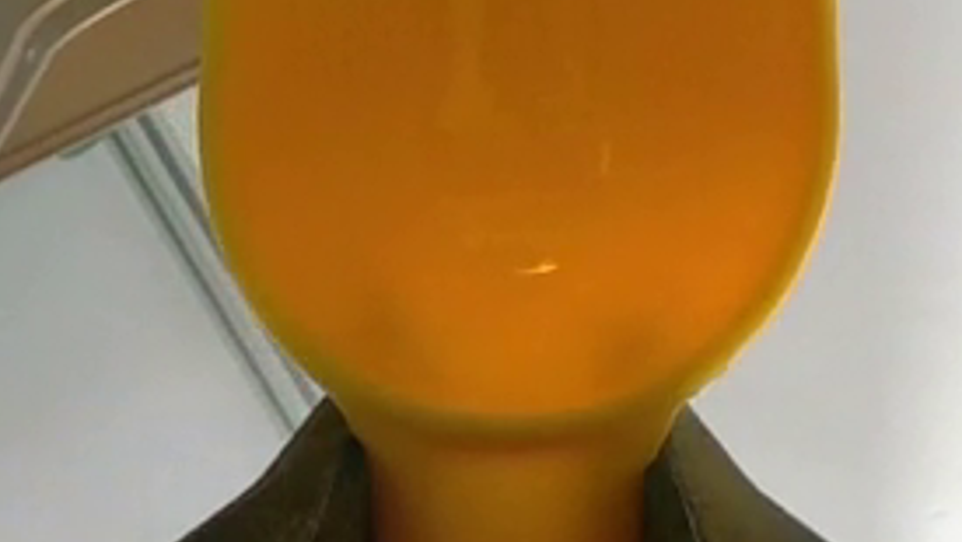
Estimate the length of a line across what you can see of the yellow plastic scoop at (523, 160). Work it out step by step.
Physical size: about 5.2 cm
Endpoints: (208, 160), (830, 160)
Size in pixels = 830 - 208 = 622 px
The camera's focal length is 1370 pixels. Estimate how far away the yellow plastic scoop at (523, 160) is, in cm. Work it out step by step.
Depth = focal length * physical size / size in pixels = 1370 * 5.2 / 622 = 11.5 cm
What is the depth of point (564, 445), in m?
0.111
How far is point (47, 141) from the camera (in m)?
0.448
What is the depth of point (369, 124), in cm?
11.2
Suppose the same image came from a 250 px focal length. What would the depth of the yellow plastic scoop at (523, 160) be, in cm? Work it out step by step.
Depth = focal length * physical size / size in pixels = 250 * 5.2 / 622 = 2.1 cm
